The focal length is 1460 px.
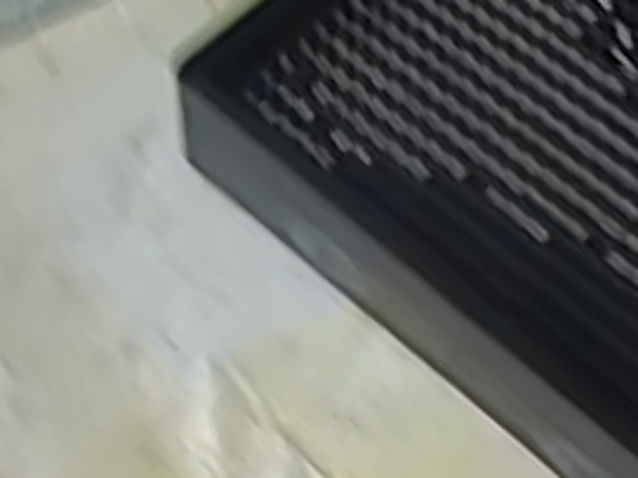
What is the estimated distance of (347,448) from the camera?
25.2 cm

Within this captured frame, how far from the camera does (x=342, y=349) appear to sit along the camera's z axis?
262 millimetres

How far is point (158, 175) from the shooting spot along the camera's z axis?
27.9cm

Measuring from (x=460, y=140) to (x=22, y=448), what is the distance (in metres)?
0.091

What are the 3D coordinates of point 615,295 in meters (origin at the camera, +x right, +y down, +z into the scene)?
(0.050, 0.010, 0.244)

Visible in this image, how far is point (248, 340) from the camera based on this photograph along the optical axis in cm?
26.2

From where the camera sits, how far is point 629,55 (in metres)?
0.267

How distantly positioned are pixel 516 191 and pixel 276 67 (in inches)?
1.99

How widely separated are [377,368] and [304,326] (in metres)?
0.015

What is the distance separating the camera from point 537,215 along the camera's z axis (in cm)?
25.3

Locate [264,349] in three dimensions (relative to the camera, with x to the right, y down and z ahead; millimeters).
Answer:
(-9, 19, 260)

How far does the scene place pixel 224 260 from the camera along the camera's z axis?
10.59 inches

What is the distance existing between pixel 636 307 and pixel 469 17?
0.218 ft

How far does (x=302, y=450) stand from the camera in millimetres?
252

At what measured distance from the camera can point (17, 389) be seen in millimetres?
257

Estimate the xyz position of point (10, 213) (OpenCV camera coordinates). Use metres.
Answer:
(-0.056, -0.005, 0.276)
